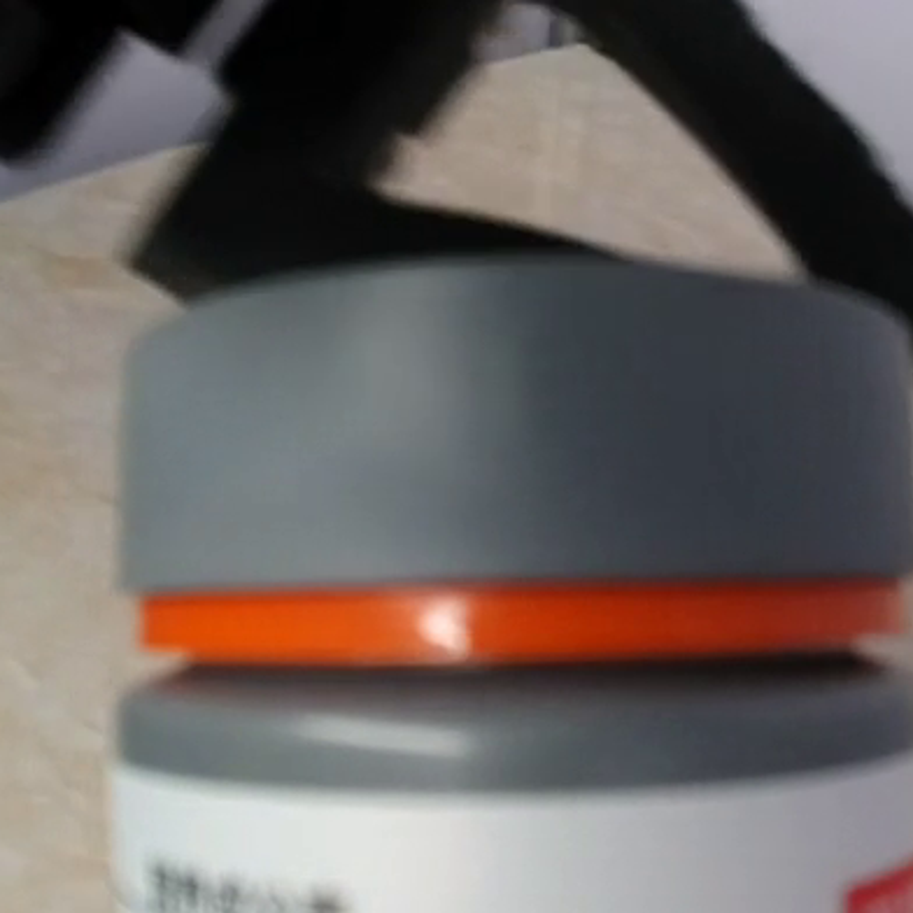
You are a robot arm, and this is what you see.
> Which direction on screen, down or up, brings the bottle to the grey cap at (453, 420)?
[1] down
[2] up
2
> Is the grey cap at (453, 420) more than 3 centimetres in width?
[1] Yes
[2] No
2
